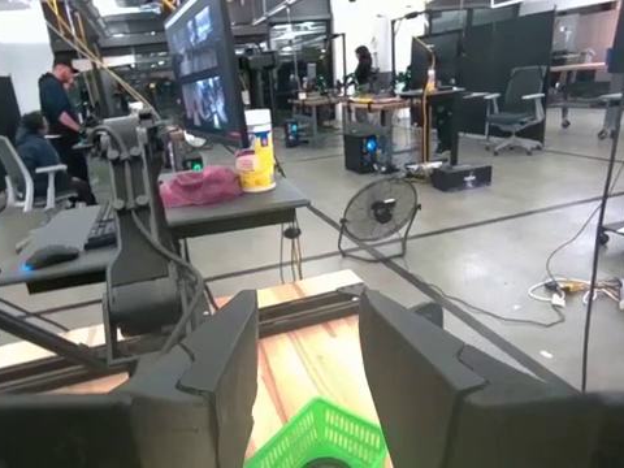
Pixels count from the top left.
whats closer to the camera pixel column 534, row 195 or pixel column 350, row 417
=> pixel column 350, row 417
whats closer to the camera pixel column 328, row 37 or pixel column 256, row 189
=> pixel column 256, row 189
whats closer to the camera pixel column 282, row 134 or pixel column 583, row 259
=> pixel column 583, row 259
Using depth, how far is pixel column 282, row 134 from pixel column 328, row 37? In metres, please.
=> 1.47 m
How far does pixel column 321, row 128 lie from the point of view of this shot? In metres, please.
=> 6.44 m
